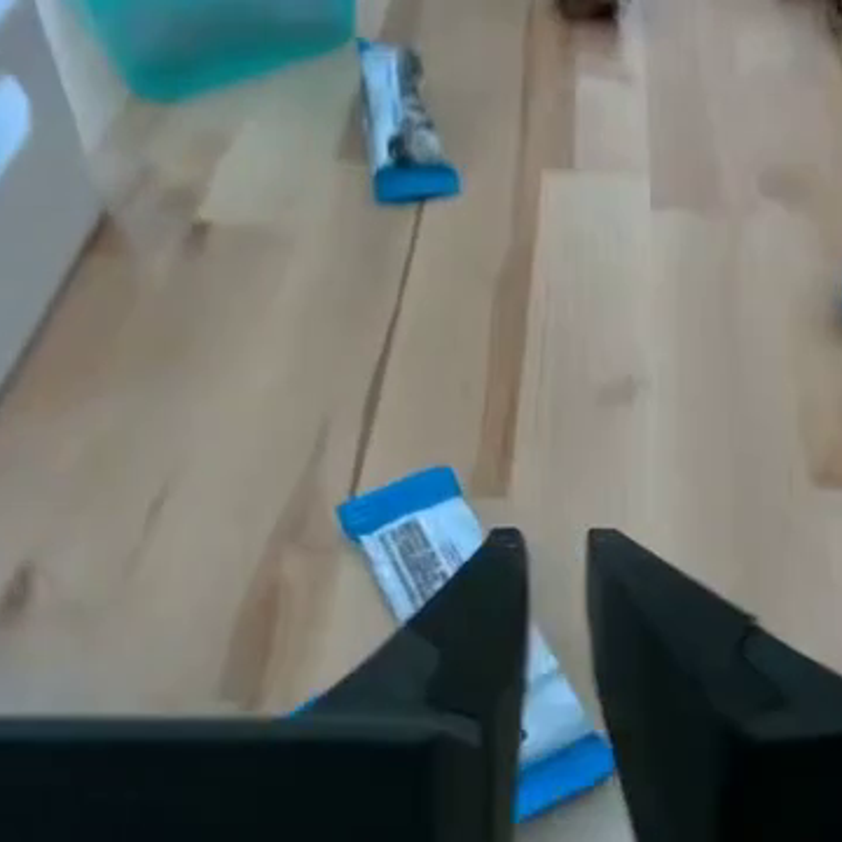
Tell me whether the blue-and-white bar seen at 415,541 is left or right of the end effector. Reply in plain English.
Looks like left.
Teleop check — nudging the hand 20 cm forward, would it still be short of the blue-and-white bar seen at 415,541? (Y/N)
N
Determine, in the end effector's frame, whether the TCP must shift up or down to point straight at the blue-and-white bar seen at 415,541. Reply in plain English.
It's down in the gripper's frame.
